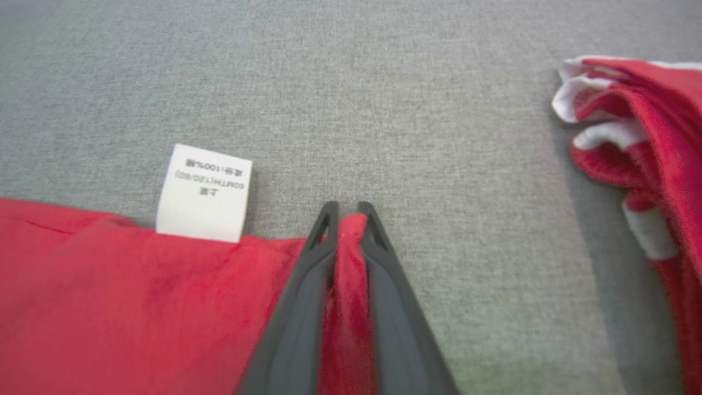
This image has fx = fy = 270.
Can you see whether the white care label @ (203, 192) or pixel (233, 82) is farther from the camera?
pixel (233, 82)

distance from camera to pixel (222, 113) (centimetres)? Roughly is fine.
12

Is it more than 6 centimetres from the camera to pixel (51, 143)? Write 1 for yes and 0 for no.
1

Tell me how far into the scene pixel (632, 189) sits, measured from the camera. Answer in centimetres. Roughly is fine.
9

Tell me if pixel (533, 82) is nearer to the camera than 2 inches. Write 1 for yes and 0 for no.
0

